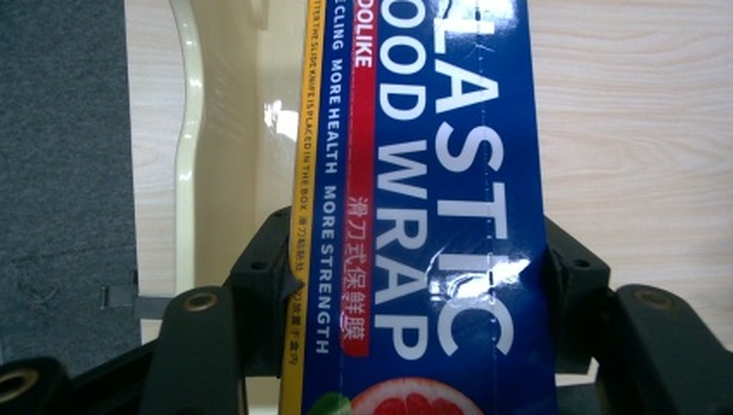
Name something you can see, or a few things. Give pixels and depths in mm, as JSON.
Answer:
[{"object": "box", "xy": [433, 215], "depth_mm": 82}]

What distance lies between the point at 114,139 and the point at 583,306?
1124 millimetres

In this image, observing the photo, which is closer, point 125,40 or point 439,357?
point 439,357

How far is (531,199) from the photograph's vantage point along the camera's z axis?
0.084m

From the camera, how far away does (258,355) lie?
7.5 centimetres

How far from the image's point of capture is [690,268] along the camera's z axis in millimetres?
413

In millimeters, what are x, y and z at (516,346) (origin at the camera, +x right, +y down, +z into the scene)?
(31, 29, 76)

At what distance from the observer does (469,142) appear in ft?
0.284

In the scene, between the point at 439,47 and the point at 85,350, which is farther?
the point at 85,350

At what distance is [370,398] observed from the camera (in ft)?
0.238

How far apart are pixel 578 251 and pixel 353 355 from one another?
0.171ft

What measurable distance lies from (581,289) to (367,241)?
0.044 meters

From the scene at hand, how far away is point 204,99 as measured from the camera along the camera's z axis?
0.205 metres

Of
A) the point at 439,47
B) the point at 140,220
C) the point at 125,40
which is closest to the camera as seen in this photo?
the point at 439,47

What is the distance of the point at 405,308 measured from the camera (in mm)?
77

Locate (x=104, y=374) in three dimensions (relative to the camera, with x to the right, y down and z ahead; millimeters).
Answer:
(-44, 28, 62)

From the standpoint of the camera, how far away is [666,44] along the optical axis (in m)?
0.392

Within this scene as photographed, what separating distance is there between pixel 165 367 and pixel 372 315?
38mm
